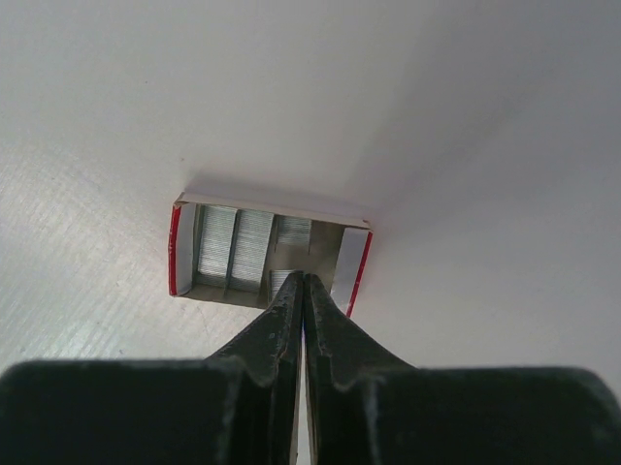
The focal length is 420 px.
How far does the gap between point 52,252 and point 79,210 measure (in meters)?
0.022

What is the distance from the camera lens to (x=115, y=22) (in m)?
0.126

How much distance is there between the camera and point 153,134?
0.139 m

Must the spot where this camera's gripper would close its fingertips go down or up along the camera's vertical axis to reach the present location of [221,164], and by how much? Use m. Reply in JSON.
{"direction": "up", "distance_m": 0.041}

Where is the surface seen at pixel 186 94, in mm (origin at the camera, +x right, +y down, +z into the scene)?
(-40, -45, 134)

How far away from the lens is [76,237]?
15.3 centimetres

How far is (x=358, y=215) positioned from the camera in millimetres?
151

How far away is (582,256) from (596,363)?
0.056 metres

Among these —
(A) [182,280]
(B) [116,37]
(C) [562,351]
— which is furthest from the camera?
(C) [562,351]

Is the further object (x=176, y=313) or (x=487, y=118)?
(x=176, y=313)

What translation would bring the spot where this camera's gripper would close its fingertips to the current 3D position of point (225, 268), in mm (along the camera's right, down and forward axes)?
(-29, -4, 7)

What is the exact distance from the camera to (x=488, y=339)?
0.570ft

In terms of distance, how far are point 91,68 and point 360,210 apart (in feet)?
0.328

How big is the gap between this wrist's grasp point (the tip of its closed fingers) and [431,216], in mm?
52

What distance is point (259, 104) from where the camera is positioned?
13.6 centimetres

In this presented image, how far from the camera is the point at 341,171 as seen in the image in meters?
0.145

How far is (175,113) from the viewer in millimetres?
136

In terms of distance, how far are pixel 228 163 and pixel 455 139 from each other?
7.8cm

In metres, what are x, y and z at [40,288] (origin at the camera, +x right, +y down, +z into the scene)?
(-0.106, 0.022, 0.161)

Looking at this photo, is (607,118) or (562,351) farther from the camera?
(562,351)

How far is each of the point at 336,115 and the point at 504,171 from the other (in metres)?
0.062

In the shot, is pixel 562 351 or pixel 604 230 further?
pixel 562 351

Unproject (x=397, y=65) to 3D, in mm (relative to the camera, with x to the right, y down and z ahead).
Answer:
(27, -53, 132)

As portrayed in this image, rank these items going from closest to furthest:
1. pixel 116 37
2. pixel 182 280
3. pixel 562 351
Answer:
1. pixel 116 37
2. pixel 182 280
3. pixel 562 351

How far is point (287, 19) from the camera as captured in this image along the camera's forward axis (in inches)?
4.97

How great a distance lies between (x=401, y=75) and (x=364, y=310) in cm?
8.9

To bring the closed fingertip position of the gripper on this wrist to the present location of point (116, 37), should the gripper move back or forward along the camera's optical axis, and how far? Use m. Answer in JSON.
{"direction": "back", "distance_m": 0.022}
